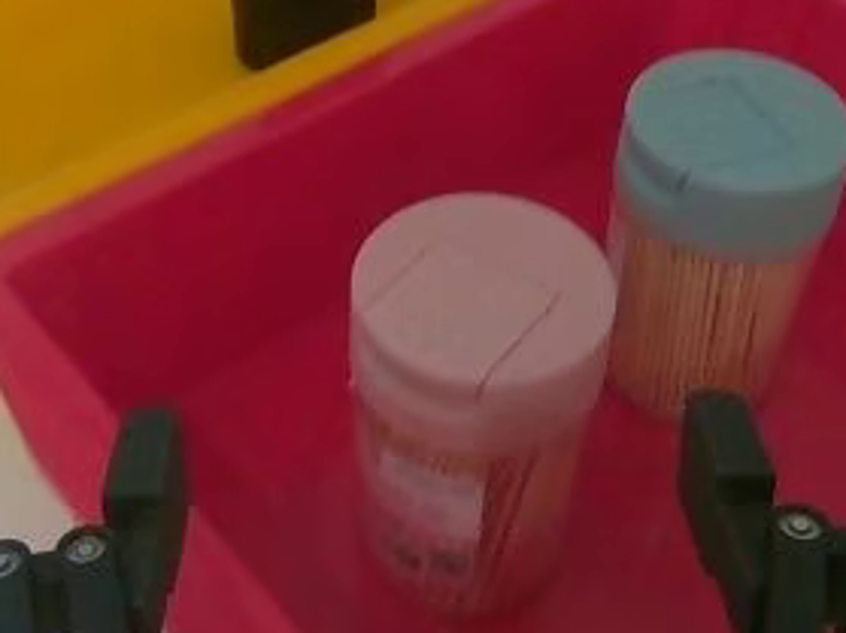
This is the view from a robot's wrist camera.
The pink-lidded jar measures 0.045 meters across.
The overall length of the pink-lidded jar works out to 0.091 meters.
